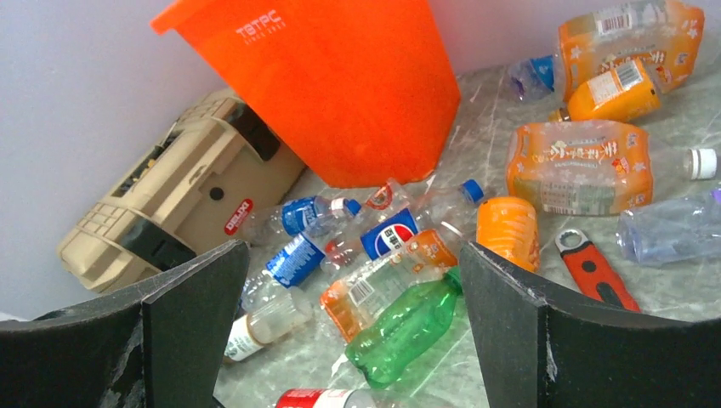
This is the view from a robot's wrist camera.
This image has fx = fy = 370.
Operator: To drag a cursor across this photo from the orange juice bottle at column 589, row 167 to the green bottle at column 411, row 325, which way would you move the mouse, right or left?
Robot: left
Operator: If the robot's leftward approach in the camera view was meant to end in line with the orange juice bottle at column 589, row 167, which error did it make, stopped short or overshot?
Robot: overshot
